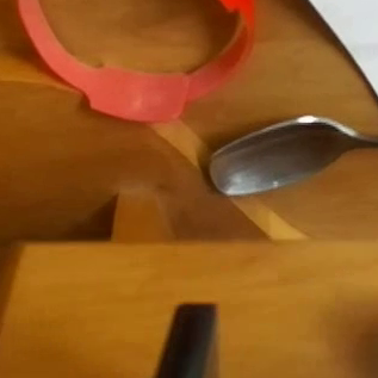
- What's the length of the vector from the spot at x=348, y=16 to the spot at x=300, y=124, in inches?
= 2.3
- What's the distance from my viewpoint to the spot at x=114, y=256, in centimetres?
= 22.3
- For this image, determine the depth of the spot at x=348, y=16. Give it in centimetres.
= 33.4
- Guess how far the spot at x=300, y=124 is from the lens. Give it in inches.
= 14.9
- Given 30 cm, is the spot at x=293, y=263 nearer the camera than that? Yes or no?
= Yes
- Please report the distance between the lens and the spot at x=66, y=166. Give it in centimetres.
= 39.6
